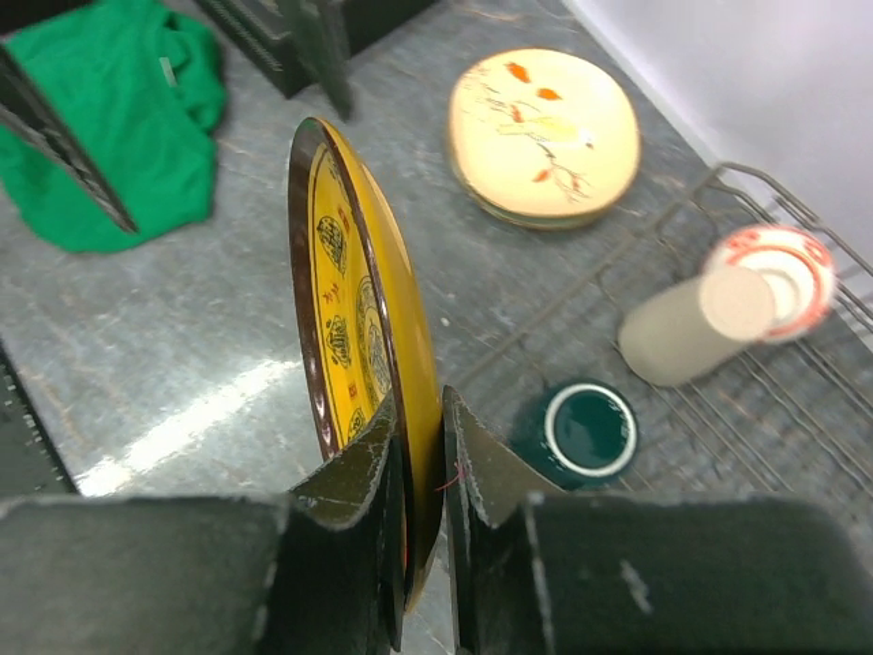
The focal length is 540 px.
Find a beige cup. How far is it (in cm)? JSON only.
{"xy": [699, 324], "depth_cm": 40.2}
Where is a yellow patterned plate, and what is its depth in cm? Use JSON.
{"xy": [364, 337], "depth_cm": 20.5}
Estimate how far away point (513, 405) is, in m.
0.500
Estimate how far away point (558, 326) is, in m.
0.525
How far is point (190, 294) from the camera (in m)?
0.508
